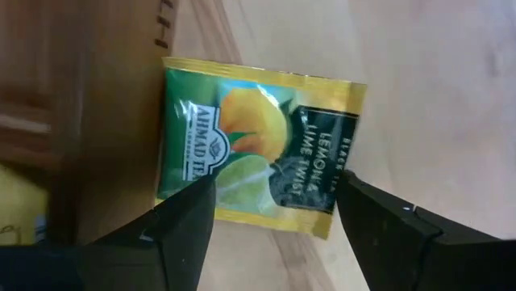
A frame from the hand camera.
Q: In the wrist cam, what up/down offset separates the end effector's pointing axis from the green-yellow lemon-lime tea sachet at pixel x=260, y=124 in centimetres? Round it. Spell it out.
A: up: three centimetres
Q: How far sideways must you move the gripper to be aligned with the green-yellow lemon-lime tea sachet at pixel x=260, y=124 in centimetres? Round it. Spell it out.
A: left: one centimetre
